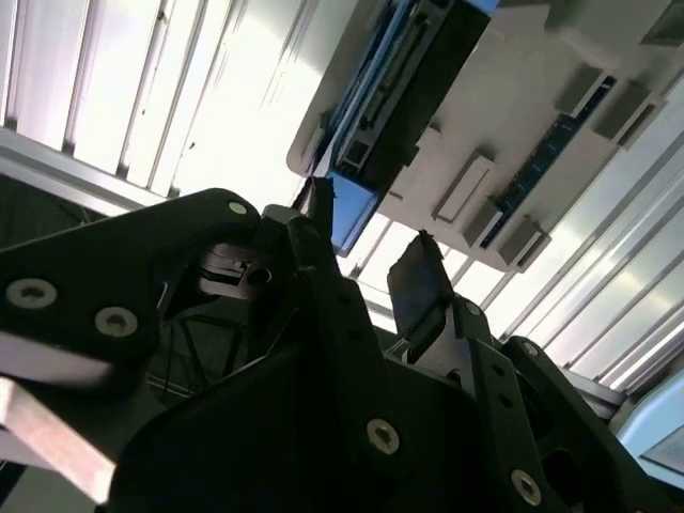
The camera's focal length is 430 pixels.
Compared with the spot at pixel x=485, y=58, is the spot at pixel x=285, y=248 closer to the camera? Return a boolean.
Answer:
true
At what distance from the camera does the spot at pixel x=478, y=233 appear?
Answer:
around 315 mm
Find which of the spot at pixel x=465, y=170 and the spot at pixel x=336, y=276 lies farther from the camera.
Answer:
the spot at pixel x=465, y=170
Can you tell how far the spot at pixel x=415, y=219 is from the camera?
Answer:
around 330 mm
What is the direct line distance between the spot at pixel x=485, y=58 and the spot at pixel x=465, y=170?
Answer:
around 74 mm
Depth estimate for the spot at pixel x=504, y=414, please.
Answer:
around 80 mm
